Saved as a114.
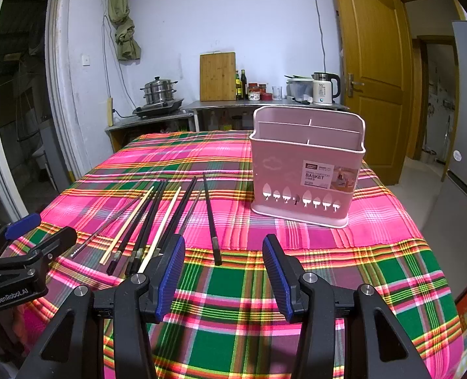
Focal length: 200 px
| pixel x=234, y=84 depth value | 151.2 cm |
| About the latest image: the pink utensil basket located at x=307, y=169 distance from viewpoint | 23.1 cm |
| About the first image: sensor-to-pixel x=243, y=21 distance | 128.4 cm |
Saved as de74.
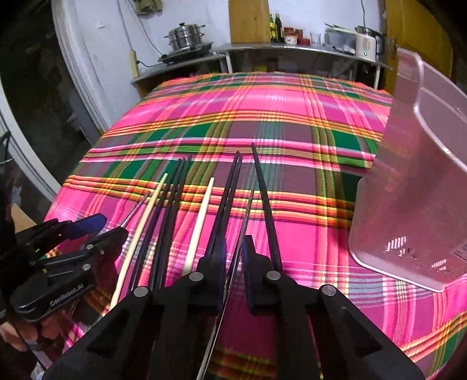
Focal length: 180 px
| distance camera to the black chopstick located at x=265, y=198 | 15.7 cm |
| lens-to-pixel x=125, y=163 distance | 23.8 cm |
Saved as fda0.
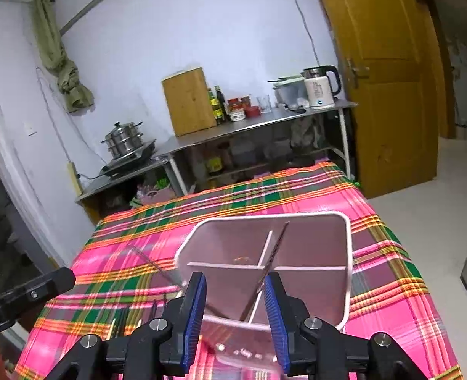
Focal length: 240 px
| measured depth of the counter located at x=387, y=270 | 24.6 cm |
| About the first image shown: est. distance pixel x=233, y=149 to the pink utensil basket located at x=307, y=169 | 30.3 cm |
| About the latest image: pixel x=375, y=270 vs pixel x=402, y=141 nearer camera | pixel x=375, y=270 |
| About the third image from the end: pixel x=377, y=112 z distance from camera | 126.2 cm |
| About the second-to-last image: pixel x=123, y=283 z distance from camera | 12.7 cm |
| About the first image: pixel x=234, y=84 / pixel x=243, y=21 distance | 63.1 cm |
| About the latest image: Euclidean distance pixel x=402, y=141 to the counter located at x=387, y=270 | 152.7 cm |
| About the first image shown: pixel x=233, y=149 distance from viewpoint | 51.0 cm |
